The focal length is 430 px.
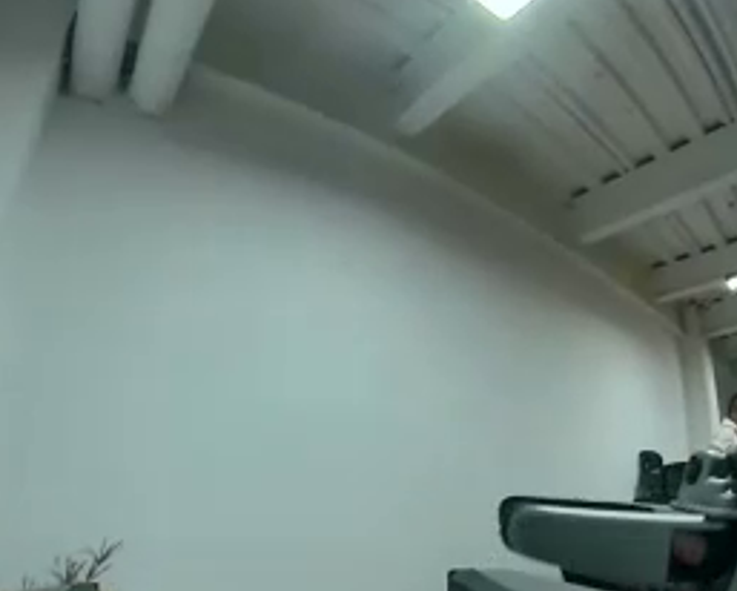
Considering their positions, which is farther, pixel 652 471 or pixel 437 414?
pixel 652 471

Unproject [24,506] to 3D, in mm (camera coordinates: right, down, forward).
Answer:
(-870, 537, 800)

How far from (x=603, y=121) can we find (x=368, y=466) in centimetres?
214.8

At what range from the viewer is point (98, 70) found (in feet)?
3.84

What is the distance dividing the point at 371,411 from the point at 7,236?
134.6cm

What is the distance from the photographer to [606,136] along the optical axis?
7.735 feet

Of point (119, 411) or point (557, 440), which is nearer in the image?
point (119, 411)

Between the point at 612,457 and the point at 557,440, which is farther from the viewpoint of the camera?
the point at 612,457

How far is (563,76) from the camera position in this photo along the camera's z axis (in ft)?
6.54

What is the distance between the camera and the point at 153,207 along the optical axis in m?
1.28

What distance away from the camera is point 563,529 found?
16.5cm

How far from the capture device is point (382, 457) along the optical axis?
153.8cm

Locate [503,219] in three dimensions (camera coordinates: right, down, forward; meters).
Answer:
(0.753, -0.426, 2.459)

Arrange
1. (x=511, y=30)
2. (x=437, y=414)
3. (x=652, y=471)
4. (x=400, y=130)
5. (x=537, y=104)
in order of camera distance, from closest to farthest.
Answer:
(x=511, y=30), (x=437, y=414), (x=400, y=130), (x=537, y=104), (x=652, y=471)

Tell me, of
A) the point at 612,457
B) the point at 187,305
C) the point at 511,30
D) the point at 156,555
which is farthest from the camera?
the point at 612,457

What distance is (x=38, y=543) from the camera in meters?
0.79

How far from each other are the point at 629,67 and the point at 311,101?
1.53 meters

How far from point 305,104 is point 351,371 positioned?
1.07 meters

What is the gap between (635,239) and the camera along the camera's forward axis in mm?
3349

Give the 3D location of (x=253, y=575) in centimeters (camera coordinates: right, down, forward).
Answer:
(-32.2, 85.8, 112.3)

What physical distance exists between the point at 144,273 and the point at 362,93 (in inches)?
50.78

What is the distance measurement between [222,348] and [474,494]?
1268 millimetres

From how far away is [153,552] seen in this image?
970 mm
